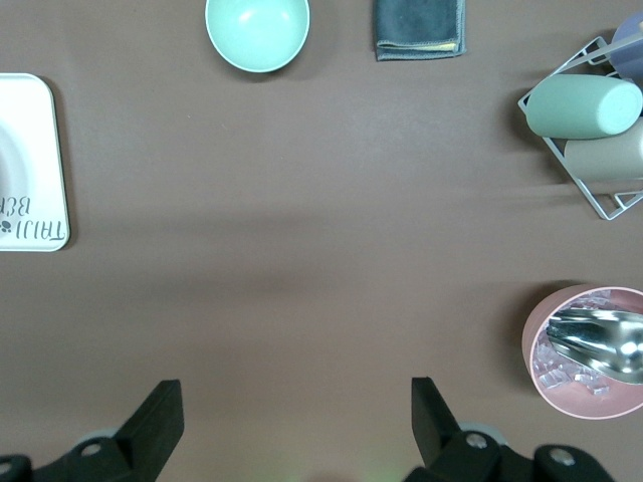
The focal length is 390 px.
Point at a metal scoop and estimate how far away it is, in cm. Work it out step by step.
Location: (603, 341)
Edges: (594, 369), (597, 309)
Size in pixels = √((597 − 594)² + (369 − 309)²) = 60 px
Real size ≈ 8.8 cm
Depth = focal length × real size ÷ size in pixels = 390 × 8.8 ÷ 60 = 57.2 cm
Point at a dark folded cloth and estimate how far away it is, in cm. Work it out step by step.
Location: (420, 26)
Edges: (374, 30), (464, 30)
Size in pixels = 464 − 374 = 90 px
Real size ≈ 12.4 cm
Depth = focal length × real size ÷ size in pixels = 390 × 12.4 ÷ 90 = 53.7 cm
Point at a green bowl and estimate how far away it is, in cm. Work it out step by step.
Location: (257, 29)
Edges: (209, 36), (306, 36)
Size in pixels = 306 − 209 = 97 px
Real size ≈ 13.1 cm
Depth = focal length × real size ÷ size in pixels = 390 × 13.1 ÷ 97 = 52.7 cm
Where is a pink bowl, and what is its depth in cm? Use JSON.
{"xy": [563, 391], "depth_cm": 57.6}
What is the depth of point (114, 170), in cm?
59.5
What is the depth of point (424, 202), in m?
0.587
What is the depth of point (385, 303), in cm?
62.0
